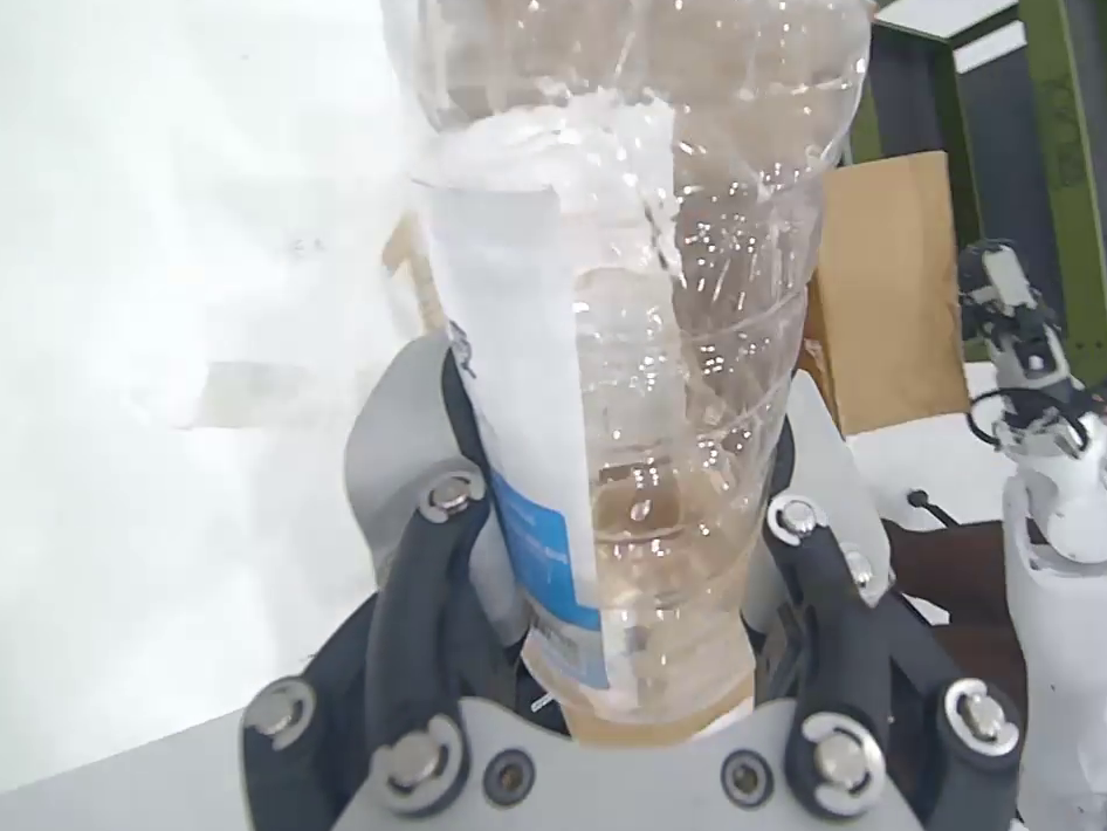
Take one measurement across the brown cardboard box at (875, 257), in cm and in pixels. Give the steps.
True size ≈ 22.6 cm
Opposite edges: (868, 163), (888, 424)
Apparent size = √((888 − 868)² + (424 − 163)²) = 262 px
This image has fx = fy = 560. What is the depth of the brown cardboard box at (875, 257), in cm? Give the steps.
Depth = focal length × true size ÷ apparent size = 560 × 22.6 ÷ 262 = 48.3 cm
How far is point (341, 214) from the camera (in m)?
0.418
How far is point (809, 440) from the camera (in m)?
0.107
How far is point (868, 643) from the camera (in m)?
0.072
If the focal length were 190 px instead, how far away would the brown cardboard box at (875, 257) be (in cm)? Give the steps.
Depth = focal length × true size ÷ apparent size = 190 × 22.6 ÷ 262 = 16.4 cm
